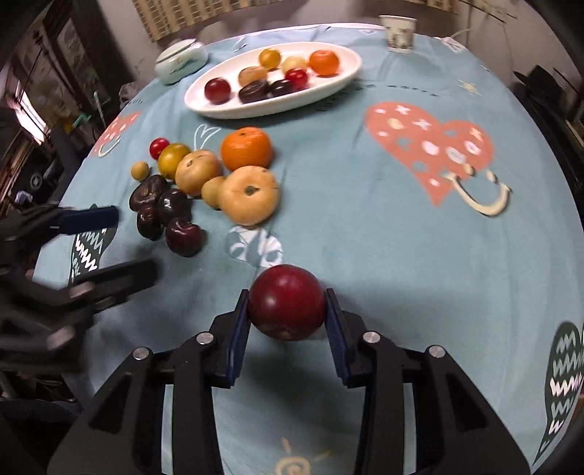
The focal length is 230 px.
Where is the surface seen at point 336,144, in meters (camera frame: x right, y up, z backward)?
(0.043, 0.087, -0.191)

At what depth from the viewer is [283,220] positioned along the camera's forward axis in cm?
17.0

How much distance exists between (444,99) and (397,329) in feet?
0.923

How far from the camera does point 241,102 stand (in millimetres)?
230

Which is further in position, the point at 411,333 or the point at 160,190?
the point at 160,190

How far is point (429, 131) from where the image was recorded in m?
0.179

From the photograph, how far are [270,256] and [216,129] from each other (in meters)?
0.174

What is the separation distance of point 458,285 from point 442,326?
0.105 feet

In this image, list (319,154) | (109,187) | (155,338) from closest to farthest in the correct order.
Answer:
(155,338) → (319,154) → (109,187)

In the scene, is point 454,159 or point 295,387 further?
point 454,159

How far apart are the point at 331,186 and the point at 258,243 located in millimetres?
72

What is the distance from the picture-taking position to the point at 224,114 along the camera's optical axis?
206 mm

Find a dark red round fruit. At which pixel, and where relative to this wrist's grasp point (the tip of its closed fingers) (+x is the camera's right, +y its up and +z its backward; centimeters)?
[287,312], offset (-0.2, 0.4, 3.4)

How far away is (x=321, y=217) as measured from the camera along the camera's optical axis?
0.165 m

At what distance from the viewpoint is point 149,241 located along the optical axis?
0.608ft

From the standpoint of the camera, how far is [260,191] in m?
0.156

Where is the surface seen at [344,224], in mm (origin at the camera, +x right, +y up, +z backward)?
(40, 10, -159)

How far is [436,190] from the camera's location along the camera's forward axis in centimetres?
15.5
